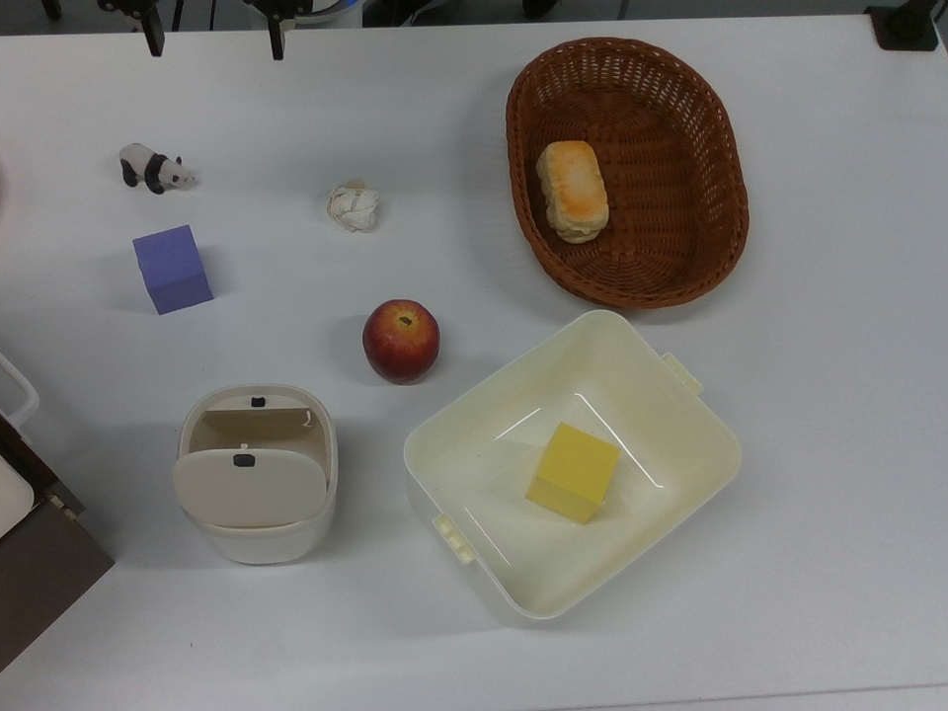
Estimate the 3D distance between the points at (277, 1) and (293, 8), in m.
0.015
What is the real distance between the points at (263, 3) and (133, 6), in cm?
9.3
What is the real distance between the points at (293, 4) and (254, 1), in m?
0.027
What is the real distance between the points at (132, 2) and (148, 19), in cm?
1.8
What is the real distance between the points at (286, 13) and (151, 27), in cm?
10.1
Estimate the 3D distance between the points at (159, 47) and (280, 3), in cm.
10.6
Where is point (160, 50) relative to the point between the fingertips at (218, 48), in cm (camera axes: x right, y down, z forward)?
-4.4, 0.3, -0.3
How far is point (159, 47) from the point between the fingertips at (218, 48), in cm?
4.4
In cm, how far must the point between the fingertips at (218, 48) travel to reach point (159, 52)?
4.4
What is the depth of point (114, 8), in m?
0.624
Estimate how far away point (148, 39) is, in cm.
65.2
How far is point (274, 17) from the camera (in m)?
0.623
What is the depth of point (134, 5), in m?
0.621
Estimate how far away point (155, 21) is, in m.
0.649
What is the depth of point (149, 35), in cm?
64.6
